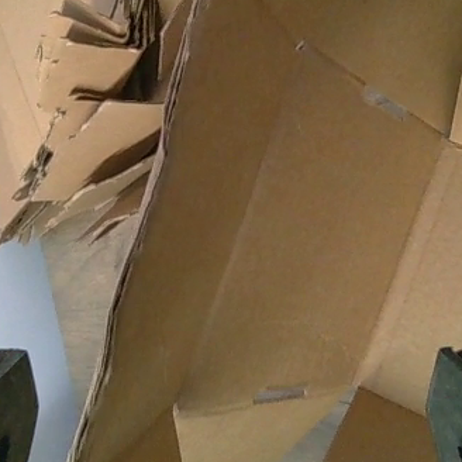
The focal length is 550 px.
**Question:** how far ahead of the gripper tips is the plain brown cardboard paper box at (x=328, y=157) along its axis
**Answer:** Roughly 79 mm

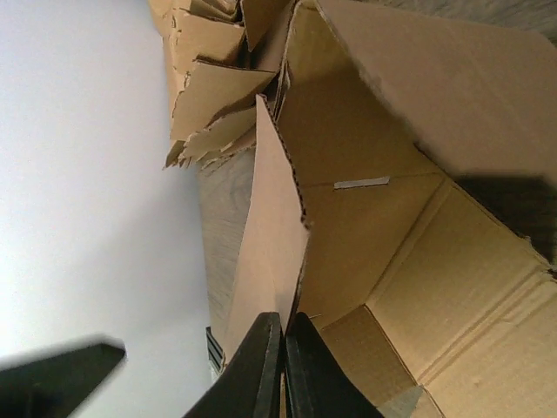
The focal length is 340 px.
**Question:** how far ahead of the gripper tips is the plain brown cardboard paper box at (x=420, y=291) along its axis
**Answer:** Roughly 76 mm

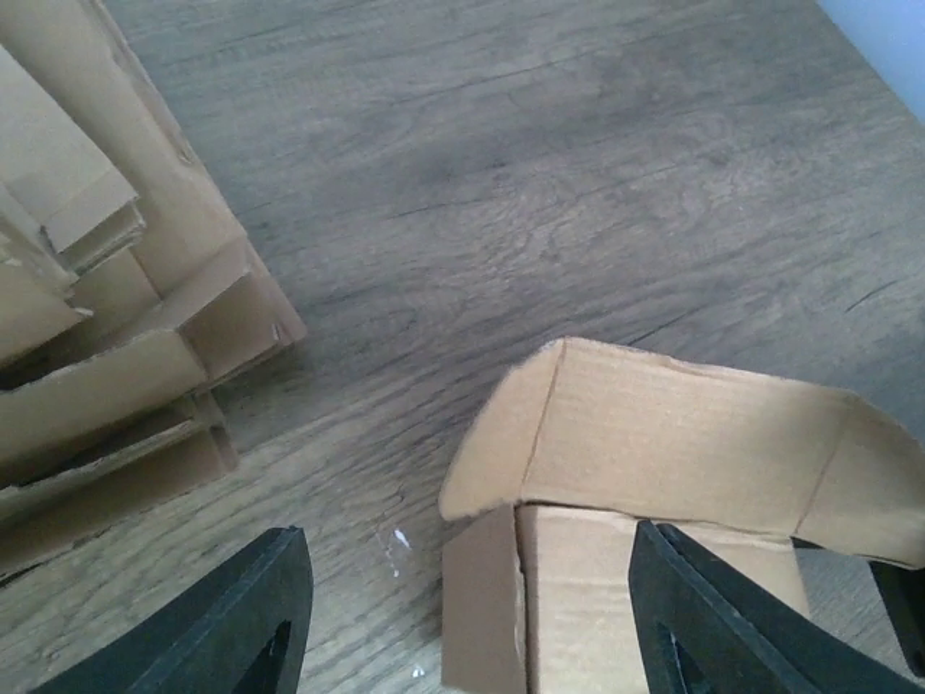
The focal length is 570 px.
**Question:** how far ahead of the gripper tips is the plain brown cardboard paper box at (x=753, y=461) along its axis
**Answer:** Roughly 85 mm

